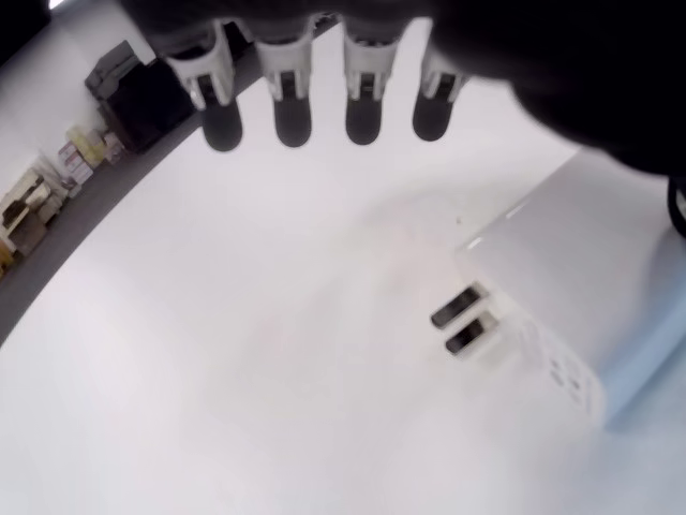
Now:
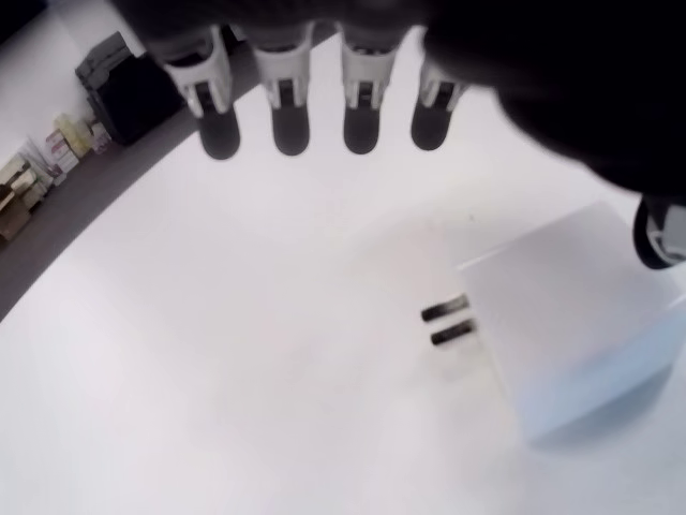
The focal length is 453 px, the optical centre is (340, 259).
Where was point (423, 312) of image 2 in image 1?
moved
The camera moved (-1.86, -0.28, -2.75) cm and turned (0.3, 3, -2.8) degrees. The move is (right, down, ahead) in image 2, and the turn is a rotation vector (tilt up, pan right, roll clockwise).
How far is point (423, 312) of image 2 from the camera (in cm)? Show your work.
Match in image 1: it moved, so can't triangulate
Estimated depth ≈ 17.3 cm
